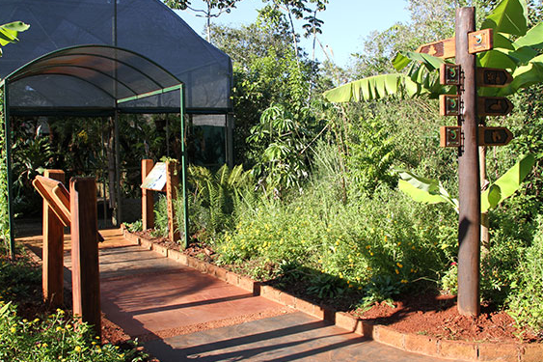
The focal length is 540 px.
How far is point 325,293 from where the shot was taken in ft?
20.4

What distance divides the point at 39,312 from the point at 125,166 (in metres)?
7.68

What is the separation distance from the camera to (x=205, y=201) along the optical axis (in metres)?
10.3

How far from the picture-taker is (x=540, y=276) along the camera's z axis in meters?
5.01

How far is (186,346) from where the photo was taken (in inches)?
198

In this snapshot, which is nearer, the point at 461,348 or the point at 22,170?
the point at 461,348

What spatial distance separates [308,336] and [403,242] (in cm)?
149

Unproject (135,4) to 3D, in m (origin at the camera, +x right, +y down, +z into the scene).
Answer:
(-3.02, -3.91, 11.87)

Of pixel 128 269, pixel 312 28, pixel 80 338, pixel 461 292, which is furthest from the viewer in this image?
pixel 312 28

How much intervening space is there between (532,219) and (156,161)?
830 cm

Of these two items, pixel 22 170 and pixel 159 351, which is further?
pixel 22 170

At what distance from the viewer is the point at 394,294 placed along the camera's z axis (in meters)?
5.86

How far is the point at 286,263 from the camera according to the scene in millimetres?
6956

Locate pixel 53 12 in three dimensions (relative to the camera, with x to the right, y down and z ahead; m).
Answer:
(-4.53, -3.51, 11.07)

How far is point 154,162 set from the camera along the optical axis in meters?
12.7

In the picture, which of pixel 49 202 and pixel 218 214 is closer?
pixel 49 202

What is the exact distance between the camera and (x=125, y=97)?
38.0ft

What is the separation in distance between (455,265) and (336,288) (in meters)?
1.32

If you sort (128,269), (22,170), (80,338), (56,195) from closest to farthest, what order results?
(80,338), (56,195), (128,269), (22,170)

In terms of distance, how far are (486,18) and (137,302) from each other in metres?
4.95

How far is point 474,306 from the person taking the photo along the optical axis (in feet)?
17.2

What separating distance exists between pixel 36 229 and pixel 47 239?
6920 mm

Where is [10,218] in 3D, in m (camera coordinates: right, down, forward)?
(-3.69, 0.53, 7.57)
